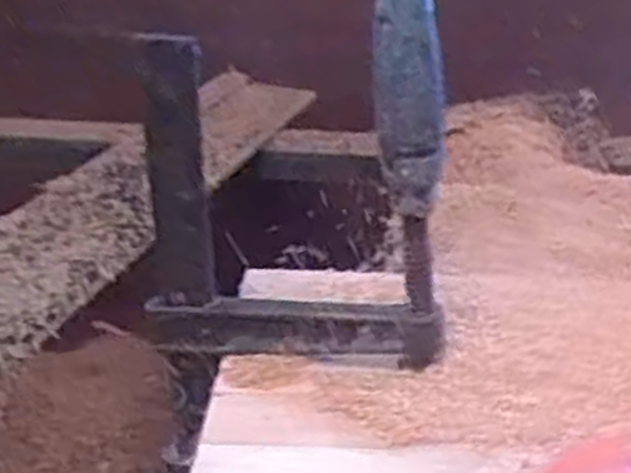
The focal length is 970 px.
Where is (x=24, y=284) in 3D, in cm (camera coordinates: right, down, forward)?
(-25.4, 4.3, 87.7)

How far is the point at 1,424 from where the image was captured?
2.489 ft

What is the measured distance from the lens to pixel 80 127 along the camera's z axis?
4.353ft

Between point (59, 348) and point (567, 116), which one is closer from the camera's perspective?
point (59, 348)

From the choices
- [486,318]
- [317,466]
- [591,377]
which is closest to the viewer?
[317,466]

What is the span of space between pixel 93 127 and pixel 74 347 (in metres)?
0.56

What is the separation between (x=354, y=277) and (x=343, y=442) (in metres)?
0.17

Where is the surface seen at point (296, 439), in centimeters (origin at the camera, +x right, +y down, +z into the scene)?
(-1.0, 10.5, 49.7)

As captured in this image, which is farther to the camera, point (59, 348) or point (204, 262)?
point (204, 262)

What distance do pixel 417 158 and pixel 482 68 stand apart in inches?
43.34

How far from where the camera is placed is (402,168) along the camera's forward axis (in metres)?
0.49

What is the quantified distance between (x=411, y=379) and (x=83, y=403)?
36.3 centimetres

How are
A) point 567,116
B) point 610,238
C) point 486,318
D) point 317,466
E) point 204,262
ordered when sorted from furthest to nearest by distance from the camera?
point 567,116 > point 204,262 > point 610,238 > point 486,318 > point 317,466

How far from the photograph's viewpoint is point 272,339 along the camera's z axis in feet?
1.81

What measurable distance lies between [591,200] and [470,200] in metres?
0.12

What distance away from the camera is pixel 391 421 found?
0.50 metres

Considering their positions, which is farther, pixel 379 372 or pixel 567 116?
pixel 567 116

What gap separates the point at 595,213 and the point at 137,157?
581 mm

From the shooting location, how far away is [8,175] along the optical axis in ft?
4.39

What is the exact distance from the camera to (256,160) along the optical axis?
121.6 centimetres

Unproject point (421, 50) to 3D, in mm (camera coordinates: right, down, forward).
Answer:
(50, -88, 466)

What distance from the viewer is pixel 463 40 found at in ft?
4.94

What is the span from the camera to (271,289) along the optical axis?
63.2cm
